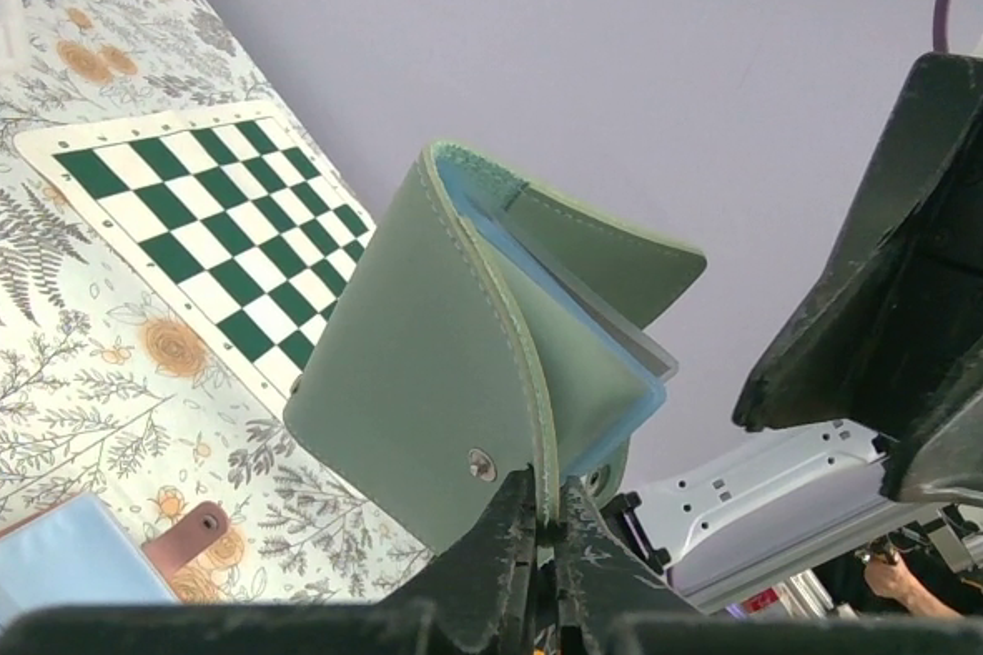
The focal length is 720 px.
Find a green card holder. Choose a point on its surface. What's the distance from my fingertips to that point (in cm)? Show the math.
Where the fingertips would meet: at (543, 488), depth ≈ 14.9 cm
Green card holder: at (464, 386), depth ≈ 14.1 cm
Ahead = object depth - fingertip depth = 14.1 - 14.9 = -0.8 cm
Right of the fingertips ≈ -1.5 cm
Down from the fingertips ≈ -2.1 cm
Distance = sqrt(ahead^2 + right^2 + down^2) = sqrt((-0.8)^2 + (-1.5)^2 + (-2.1)^2) = 2.7 cm
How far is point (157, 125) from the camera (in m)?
0.577
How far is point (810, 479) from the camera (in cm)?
53.8
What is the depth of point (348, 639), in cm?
3.3
